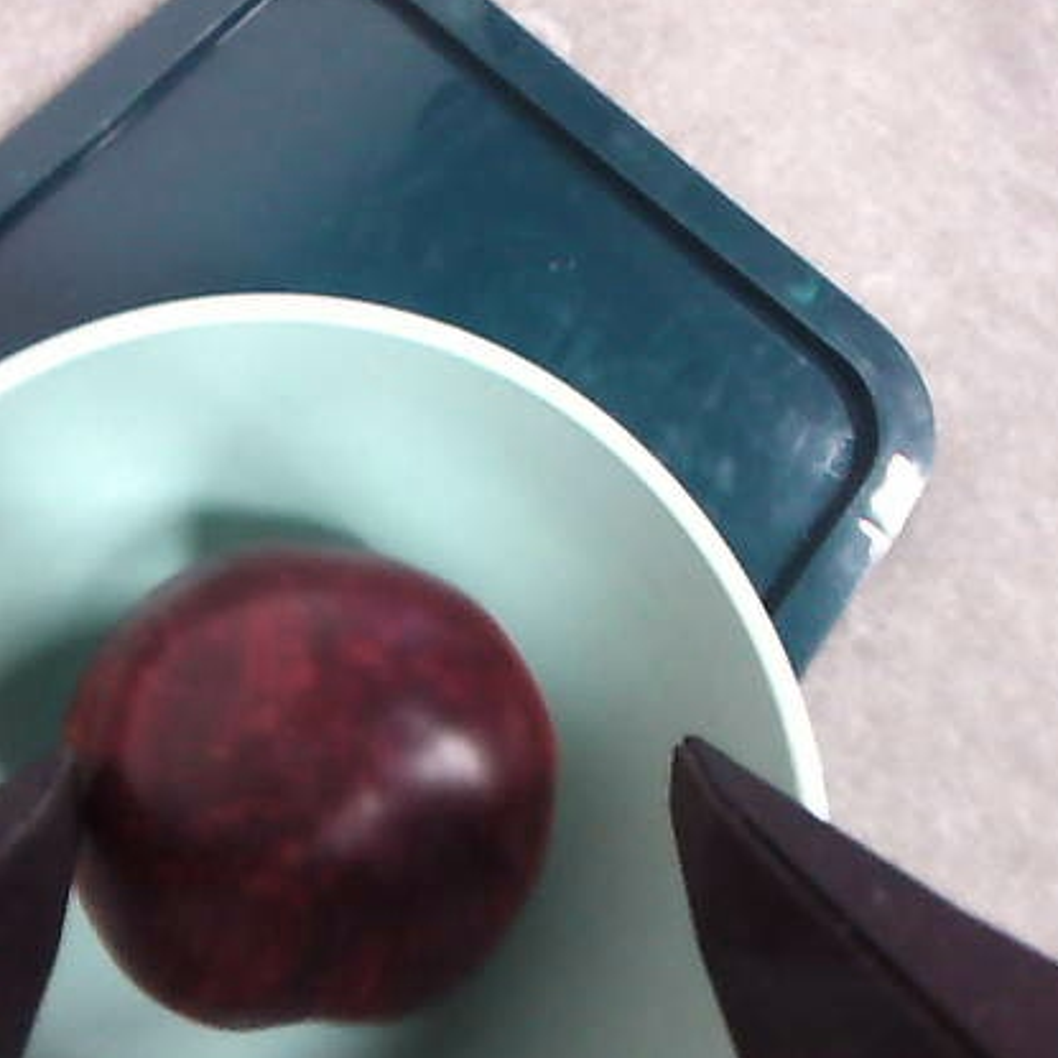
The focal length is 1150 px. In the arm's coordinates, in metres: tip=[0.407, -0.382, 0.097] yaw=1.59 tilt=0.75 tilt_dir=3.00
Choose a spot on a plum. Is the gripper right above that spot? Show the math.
Plum: at (309, 781)
Where the gripper would land: (390, 777)
Gap right in the image ≈ -0.009 m
Gap up in the image ≈ -0.001 m
Image right, in the arm's axes = (cos(yaw), sin(yaw)) = (cos(1.59), sin(1.59)) = (-0.019, 1.000)
Image up, in the arm's axes = (-sin(yaw), cos(yaw)) = (-1.000, -0.019)
Move = gap right * image right + gap up * image up = -0.009 * (-0.019, 1.000) + (-0.001) * (-1.000, -0.019) = (0.001, -0.009) m
Target = tip + move = (0.407, -0.382) + (0.001, -0.009) = (0.408, -0.391) m
Length of the move = sqrt(0.001^2 + (-0.009)^2) = 0.009 m
Lined up (within 0.02 m)? 0.009 < 0.02, so yes
